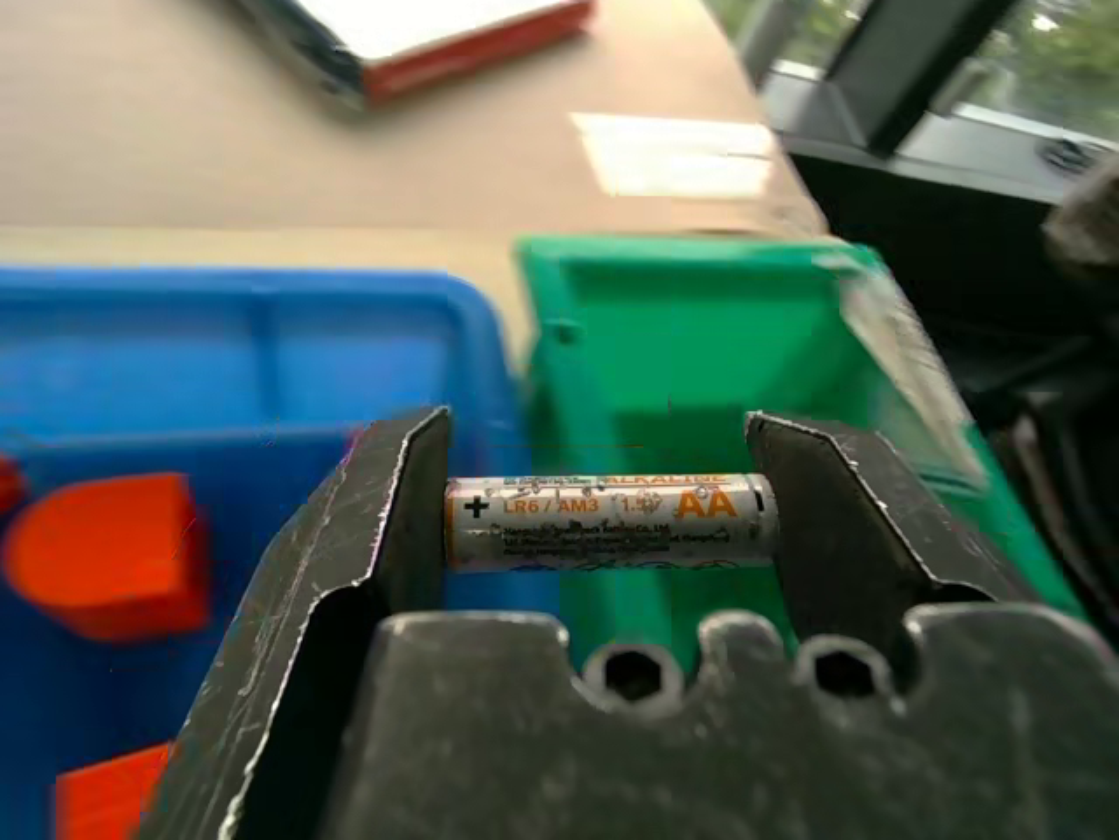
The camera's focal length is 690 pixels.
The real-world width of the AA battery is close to 0.5 inches.
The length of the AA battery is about 1.8 inches.
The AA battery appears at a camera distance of 3.8 inches.
